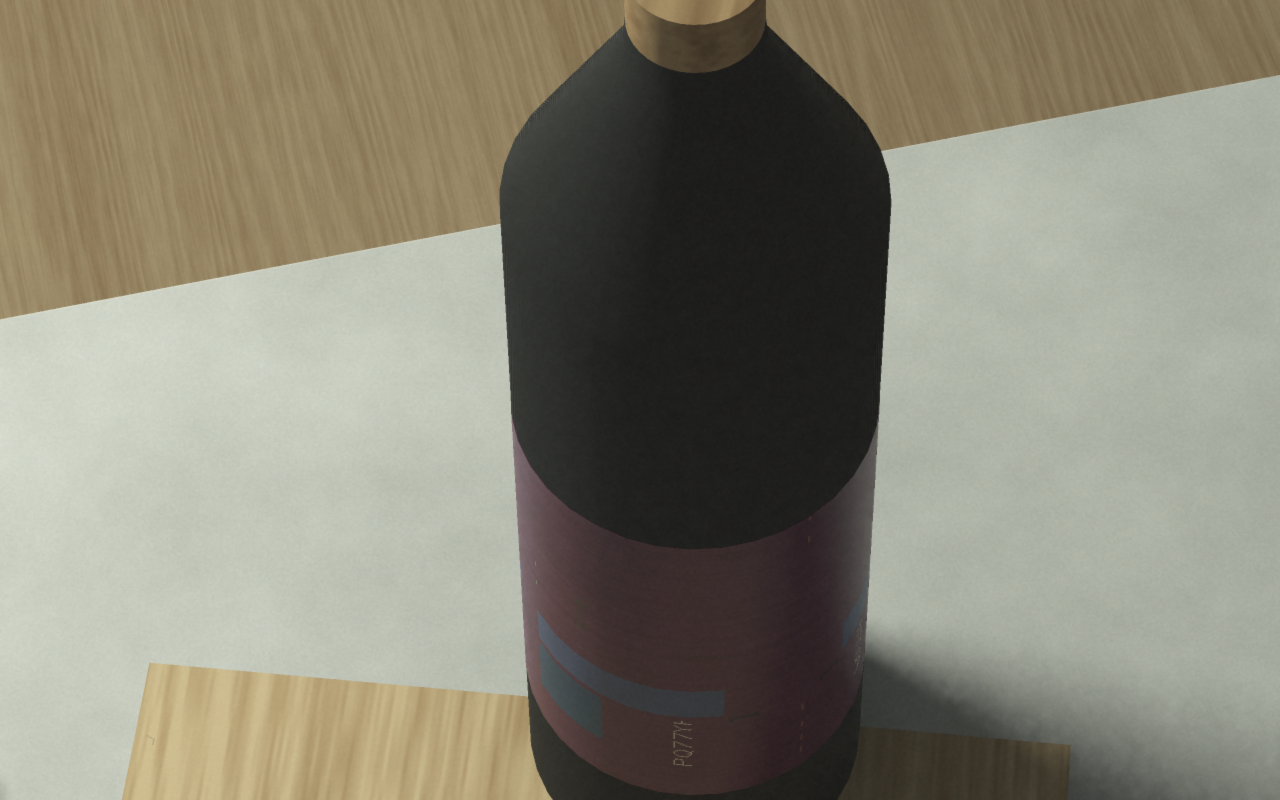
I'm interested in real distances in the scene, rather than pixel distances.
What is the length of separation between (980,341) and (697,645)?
0.719ft

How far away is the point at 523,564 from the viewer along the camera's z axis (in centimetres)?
111.2

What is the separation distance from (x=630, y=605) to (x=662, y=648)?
0.059 feet

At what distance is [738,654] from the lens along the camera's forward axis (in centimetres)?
108.6

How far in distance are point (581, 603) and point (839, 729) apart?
10.2cm

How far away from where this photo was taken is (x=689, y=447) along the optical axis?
3.316 feet

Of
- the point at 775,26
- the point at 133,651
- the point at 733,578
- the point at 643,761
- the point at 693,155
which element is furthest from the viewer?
the point at 775,26

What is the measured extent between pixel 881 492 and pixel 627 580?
192 mm

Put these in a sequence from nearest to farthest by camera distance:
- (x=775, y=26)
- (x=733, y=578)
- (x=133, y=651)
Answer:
(x=733, y=578), (x=133, y=651), (x=775, y=26)

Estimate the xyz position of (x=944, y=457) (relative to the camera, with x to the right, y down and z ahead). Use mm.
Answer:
(85, 16, 1247)

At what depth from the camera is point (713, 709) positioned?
110.6 centimetres

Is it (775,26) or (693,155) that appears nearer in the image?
(693,155)

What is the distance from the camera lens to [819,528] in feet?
3.473

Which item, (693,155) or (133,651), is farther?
(133,651)

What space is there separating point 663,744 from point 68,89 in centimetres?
125.2

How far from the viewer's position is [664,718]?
111.0 cm

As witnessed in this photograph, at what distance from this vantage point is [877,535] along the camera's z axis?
4.043 ft

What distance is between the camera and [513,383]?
104.7 centimetres

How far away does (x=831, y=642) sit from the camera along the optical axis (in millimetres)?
1109

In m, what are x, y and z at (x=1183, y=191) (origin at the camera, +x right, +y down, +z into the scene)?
(0.157, -0.060, 1.299)

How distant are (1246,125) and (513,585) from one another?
0.866ft

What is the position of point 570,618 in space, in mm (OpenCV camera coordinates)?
(-17, 53, 1094)

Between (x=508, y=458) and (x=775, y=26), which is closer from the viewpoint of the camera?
(x=508, y=458)
